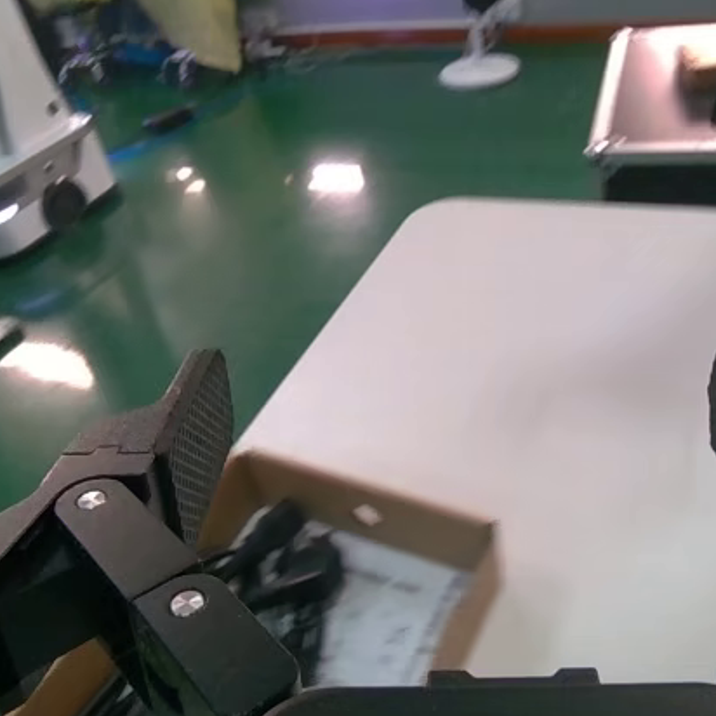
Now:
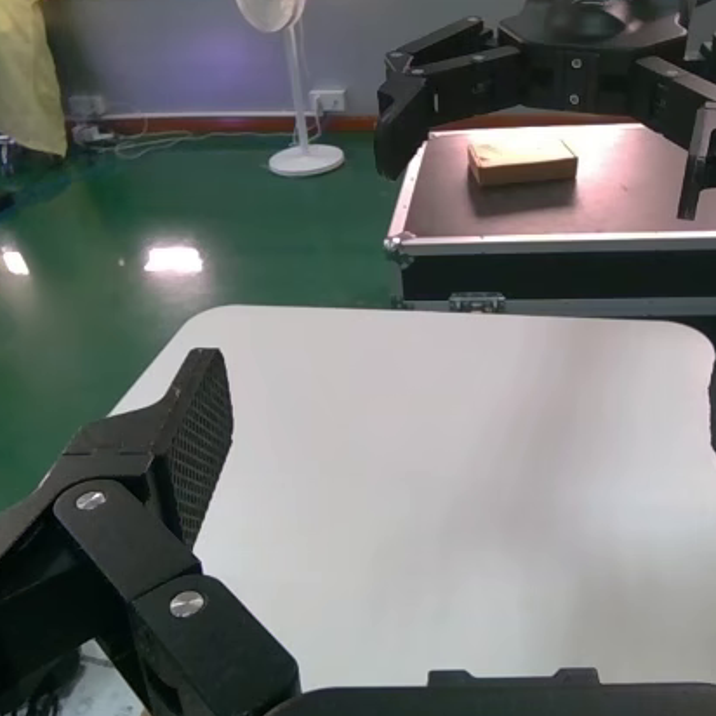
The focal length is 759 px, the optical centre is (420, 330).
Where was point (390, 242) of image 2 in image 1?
[591, 150]
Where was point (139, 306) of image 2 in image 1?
[313, 220]
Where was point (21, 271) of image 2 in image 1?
[200, 185]
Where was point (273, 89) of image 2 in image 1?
[442, 0]
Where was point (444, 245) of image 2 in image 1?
[654, 153]
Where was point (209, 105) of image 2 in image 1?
[378, 17]
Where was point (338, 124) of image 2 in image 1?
[511, 34]
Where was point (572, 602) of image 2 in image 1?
out of view
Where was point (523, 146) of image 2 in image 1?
out of view
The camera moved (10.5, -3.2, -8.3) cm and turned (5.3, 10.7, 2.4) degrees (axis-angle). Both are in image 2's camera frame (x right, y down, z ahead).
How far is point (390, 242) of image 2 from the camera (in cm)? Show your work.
In image 1: (591, 150)
Lens distortion: small
With the camera's turn undone = (591, 150) rotated by (-5.3, -10.7, -2.4) degrees = (439, 222)
Parallax in x = 439 - 390 = 49 px
Pixels from centre = 439 - 420 = 19 px
Depth = (focal length · move right - pixels from centre · move ahead) / parallax = (759 · 10.5 - 19 · (-8.3)) / 49 = (7969.5 - (-157.7)) / 49 = 8127.2 / 49 = 165.9 cm
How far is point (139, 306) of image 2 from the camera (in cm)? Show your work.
In image 1: (313, 220)
Lens distortion: small
With the camera's turn undone = (313, 220) rotated by (-5.3, -10.7, -2.4) degrees = (161, 296)
Parallax in x = 161 - 139 = 22 px
Pixels from centre = 161 - 420 = -259 px
Depth = (focal length · move right - pixels from centre · move ahead) / parallax = (759 · 10.5 - (-259) · (-8.3)) / 22 = (7969.5 - 2149.7) / 22 = 5819.8 / 22 = 264.5 cm
